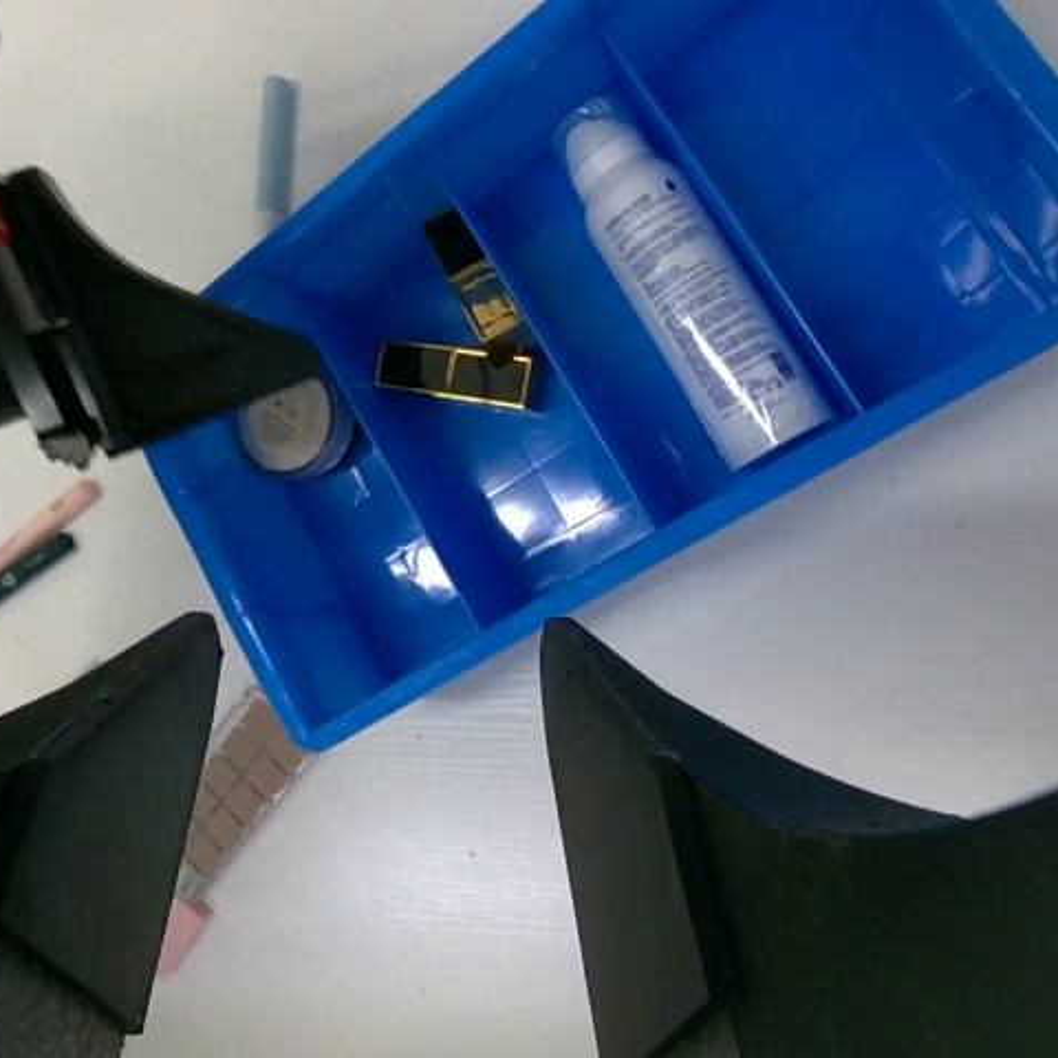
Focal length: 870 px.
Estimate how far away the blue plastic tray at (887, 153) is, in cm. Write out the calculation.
Real size ≈ 34.8 cm
Opposite edges: (179, 518), (1029, 46)
Size in the image = √((1029 - 179)² + (518 - 46)²) = 972 px
Distance from the camera = focal length × real size / size in the image = 870 × 34.8 / 972 = 31.1 cm
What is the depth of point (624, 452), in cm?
37.0
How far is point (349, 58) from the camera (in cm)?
43.9
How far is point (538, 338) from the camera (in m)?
0.355
